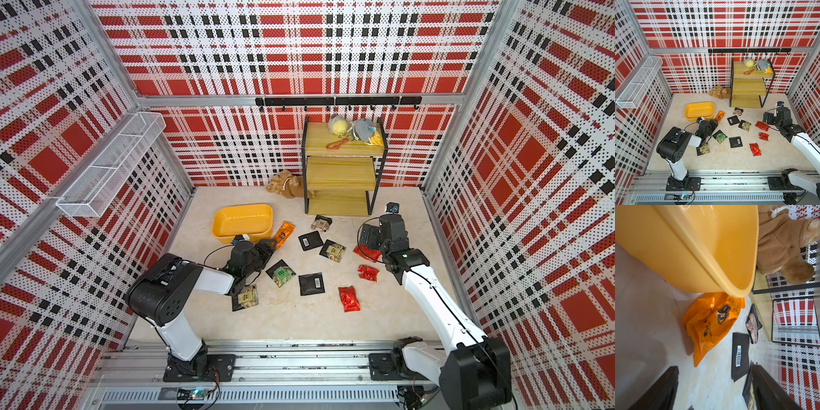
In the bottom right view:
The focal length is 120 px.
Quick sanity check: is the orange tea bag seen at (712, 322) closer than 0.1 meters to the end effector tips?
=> Yes
